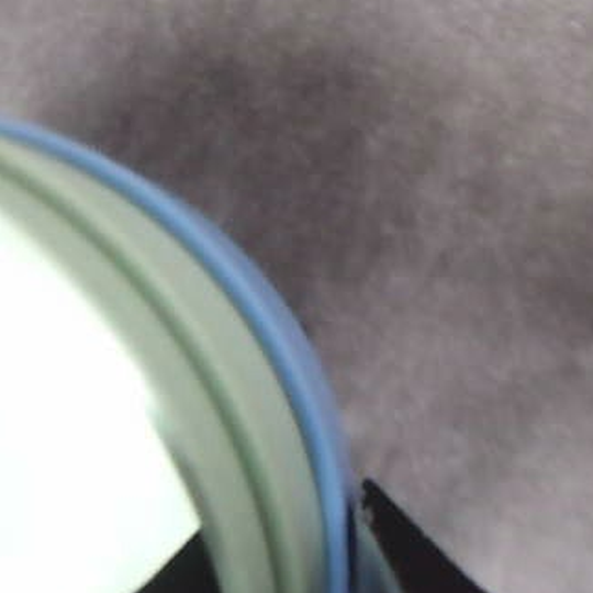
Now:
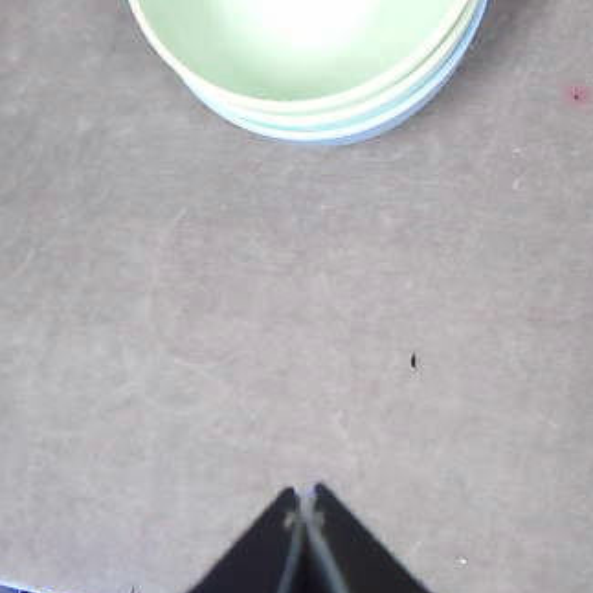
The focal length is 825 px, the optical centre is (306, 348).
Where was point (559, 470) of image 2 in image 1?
out of view
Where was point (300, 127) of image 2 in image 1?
out of view
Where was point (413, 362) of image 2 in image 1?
out of view
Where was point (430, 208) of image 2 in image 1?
out of view
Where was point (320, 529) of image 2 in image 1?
on the gripper
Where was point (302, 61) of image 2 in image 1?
out of view
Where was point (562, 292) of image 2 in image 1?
out of view
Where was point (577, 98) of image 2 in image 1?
out of view
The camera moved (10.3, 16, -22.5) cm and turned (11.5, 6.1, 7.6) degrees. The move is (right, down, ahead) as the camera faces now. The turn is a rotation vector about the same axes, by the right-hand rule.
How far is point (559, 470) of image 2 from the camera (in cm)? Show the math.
Match in image 1: out of view, so can't triangulate
Depth ≈ 34.7 cm
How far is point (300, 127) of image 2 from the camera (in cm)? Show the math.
Match in image 1: out of view, so can't triangulate
Depth ≈ 31.6 cm
